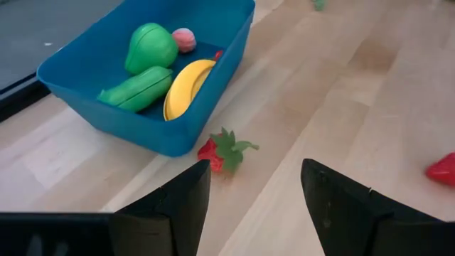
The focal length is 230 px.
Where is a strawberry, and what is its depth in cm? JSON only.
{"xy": [222, 150], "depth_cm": 18.3}
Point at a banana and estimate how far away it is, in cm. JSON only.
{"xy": [192, 77], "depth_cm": 21.9}
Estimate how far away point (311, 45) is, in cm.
31.2
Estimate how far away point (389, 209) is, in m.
0.061
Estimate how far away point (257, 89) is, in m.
0.261
